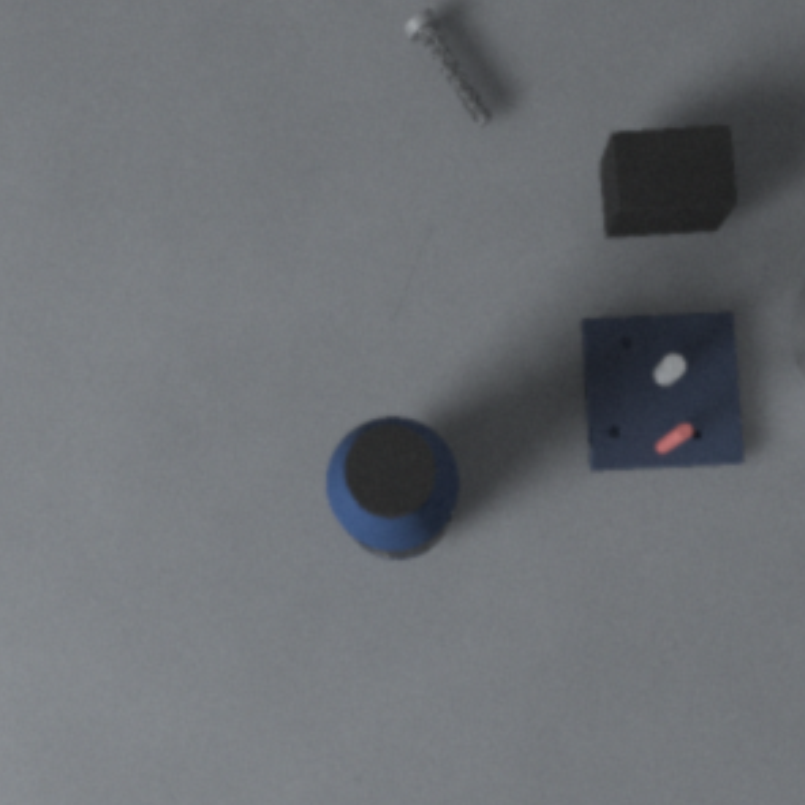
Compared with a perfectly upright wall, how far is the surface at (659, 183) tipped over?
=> About 90°.
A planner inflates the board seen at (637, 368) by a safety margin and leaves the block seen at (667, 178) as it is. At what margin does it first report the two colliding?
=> About 3.6 cm.
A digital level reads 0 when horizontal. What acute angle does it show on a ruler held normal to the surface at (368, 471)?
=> About 90°.
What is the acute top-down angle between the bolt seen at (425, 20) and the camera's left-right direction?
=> About 58°.
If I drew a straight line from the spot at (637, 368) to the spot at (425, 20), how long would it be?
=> About 17.4 cm.
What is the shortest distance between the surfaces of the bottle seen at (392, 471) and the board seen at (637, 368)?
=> About 5.8 cm.
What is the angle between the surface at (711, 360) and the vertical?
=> About 90°.
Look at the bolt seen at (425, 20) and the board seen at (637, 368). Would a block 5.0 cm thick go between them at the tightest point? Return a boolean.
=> True
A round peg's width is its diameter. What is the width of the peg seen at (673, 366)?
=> About 0.9 cm.
